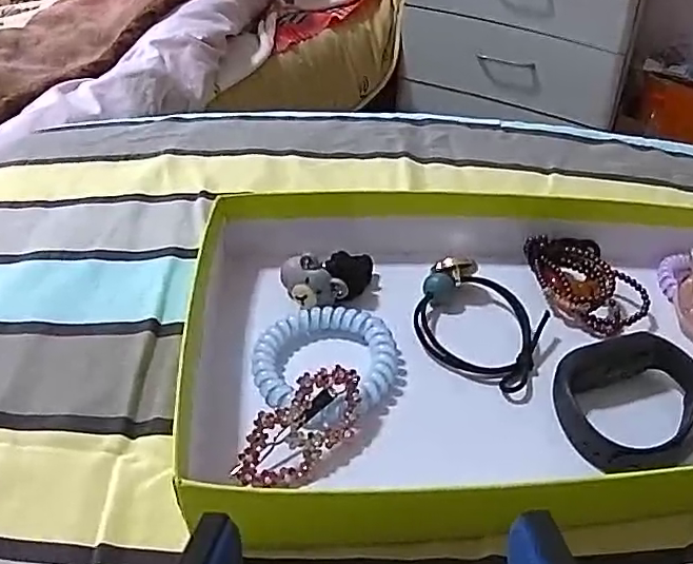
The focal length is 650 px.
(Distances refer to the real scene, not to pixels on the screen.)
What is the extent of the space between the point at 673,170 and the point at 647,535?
11.63 inches

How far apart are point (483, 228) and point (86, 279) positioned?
18.2 centimetres

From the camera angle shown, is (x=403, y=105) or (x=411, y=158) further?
(x=403, y=105)

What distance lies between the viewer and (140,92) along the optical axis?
0.62 meters

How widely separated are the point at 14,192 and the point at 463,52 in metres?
0.87

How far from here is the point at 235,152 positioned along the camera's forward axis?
376mm

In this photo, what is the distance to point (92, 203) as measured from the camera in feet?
1.08

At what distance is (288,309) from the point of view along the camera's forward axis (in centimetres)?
26.2

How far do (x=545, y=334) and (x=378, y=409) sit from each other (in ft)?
0.27

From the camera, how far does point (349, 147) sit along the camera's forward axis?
38.5cm

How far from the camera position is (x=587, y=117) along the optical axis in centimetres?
100.5

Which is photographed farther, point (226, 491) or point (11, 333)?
point (11, 333)

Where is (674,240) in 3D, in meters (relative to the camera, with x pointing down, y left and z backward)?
(-0.024, -0.166, -0.299)

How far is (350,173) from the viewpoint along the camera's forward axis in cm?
36.0

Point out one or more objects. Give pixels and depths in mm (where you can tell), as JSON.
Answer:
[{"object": "black wristband", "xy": [632, 401], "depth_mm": 229}, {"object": "small charm tie", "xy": [329, 272]}, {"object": "rhinestone clip", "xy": [301, 424], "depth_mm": 199}, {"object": "blue coil tie", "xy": [329, 358]}, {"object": "black hair tie", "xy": [476, 331]}, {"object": "beaded bracelet", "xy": [586, 284]}]

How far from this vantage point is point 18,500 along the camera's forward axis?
18.6cm

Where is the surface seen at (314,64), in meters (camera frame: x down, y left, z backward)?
(-0.330, 0.050, -0.944)

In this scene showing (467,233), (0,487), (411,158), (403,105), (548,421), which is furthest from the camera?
(403,105)
